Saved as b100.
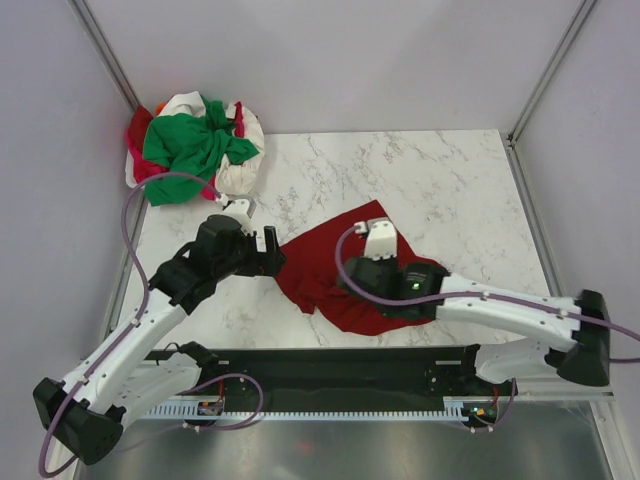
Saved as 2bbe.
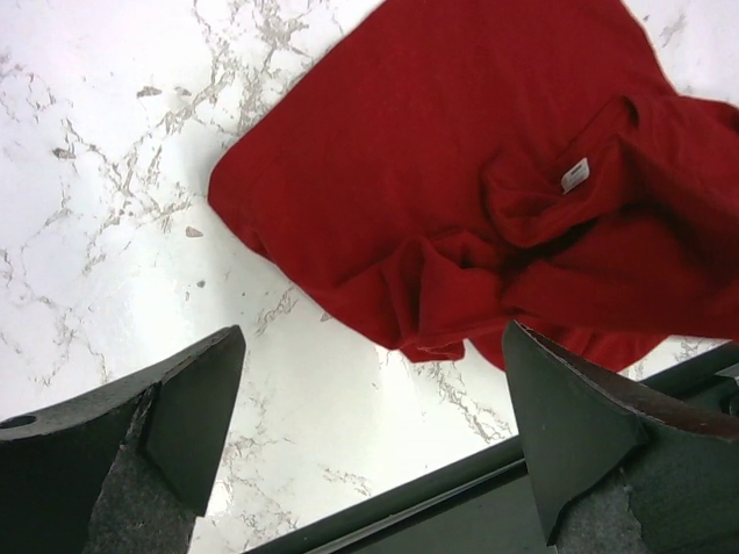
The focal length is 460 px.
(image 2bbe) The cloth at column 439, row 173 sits 33.5 centimetres from the camera.
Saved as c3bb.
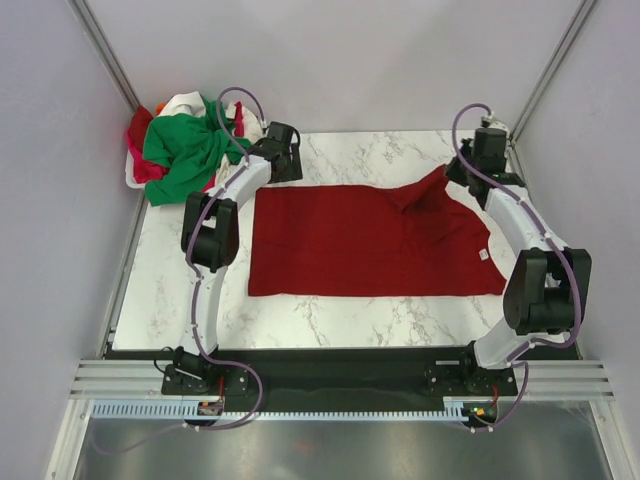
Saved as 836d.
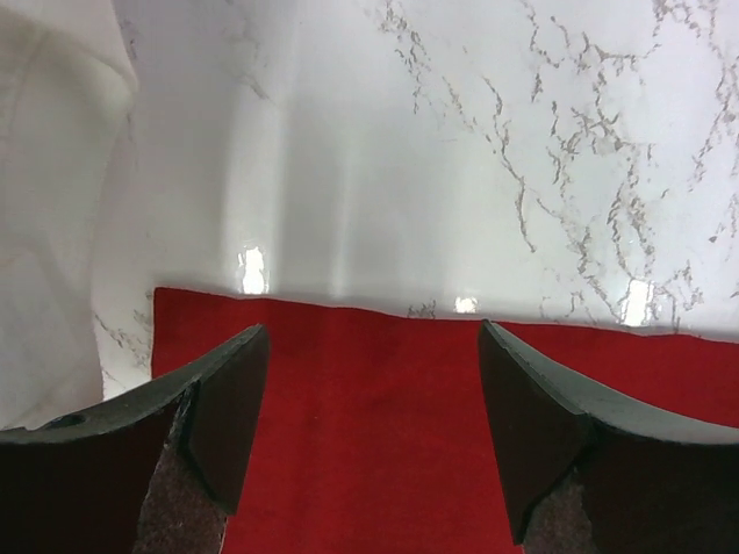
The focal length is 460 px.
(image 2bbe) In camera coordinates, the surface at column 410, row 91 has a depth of 32.9 centimetres.
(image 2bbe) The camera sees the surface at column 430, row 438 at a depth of 34.3 centimetres.
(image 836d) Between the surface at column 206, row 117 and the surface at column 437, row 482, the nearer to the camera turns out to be the surface at column 206, row 117.
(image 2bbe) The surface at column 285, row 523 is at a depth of 31.4 centimetres.
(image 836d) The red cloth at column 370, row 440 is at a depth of 19.5 centimetres.
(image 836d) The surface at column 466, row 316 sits 18.8 centimetres from the camera.
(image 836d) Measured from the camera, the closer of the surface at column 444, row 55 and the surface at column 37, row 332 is the surface at column 37, row 332.
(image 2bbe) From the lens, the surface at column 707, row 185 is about 39.5 centimetres away.
